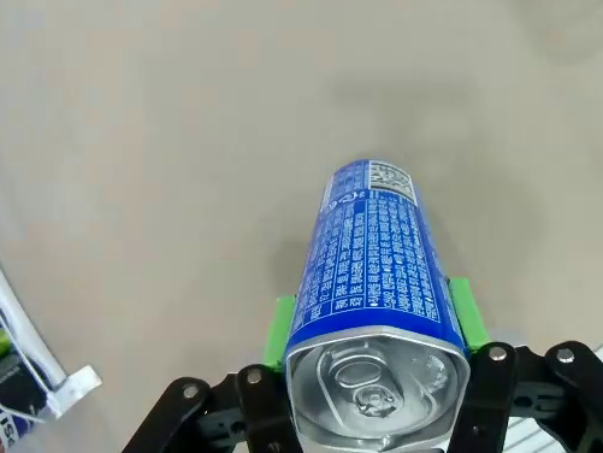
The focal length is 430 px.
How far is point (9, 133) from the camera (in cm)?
24.7
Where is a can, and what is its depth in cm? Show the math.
Position in the image: (371, 260)
Opposite edges: (292, 319), (449, 294)
Size in the image = √((449 − 292)² + (319 − 294)²) = 159 px
Real size ≈ 4.5 cm
Distance from the camera = focal length × real size / size in the image = 430 × 4.5 / 159 = 12.2 cm
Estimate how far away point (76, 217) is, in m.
0.253
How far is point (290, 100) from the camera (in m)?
0.246
